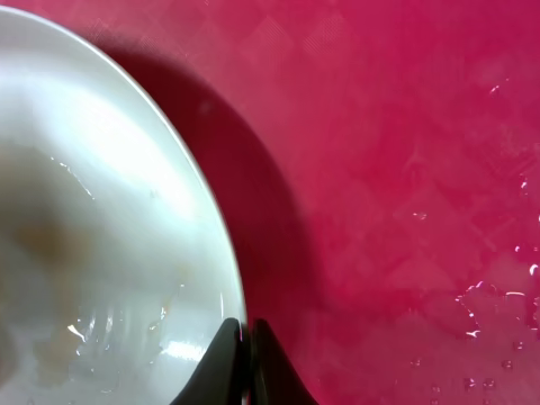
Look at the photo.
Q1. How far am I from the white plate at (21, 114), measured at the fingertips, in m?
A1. Around 0.103 m

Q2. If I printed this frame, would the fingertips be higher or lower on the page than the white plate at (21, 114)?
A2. Lower

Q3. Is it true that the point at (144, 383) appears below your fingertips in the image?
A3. Yes

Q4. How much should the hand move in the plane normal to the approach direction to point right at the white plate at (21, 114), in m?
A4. 0.076 m to the left / 0.047 m up

